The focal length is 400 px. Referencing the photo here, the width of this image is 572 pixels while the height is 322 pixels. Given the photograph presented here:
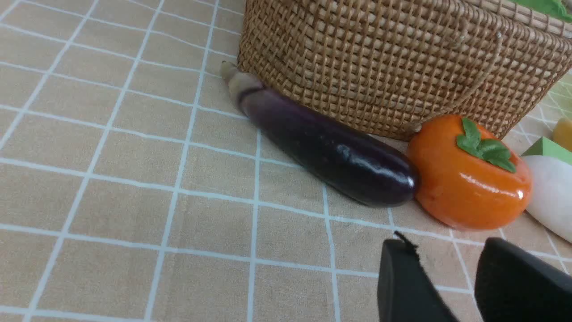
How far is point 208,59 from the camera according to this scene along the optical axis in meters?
0.359

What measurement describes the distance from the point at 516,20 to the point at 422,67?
0.068 m

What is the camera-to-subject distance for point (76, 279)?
190 millimetres

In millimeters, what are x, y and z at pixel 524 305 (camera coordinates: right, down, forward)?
(56, 33, 97)

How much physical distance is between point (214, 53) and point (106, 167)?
6.72 inches

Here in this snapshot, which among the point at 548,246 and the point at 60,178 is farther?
the point at 548,246

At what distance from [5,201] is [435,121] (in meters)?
0.272

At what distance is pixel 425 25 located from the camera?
26.2 cm

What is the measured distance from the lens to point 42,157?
0.757 ft

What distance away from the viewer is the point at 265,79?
31.7 centimetres

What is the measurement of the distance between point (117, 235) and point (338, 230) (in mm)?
136

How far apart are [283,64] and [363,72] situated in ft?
0.193

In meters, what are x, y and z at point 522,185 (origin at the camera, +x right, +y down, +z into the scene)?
(0.150, 0.013, 0.261)

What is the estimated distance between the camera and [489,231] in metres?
0.323

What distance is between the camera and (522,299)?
98 millimetres

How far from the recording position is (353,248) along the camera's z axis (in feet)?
0.864

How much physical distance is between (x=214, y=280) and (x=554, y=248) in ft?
0.930

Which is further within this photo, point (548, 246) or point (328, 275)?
point (548, 246)

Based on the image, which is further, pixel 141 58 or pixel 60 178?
pixel 141 58

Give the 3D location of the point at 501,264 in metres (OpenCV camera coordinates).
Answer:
(0.055, 0.026, 0.106)

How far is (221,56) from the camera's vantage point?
370 millimetres
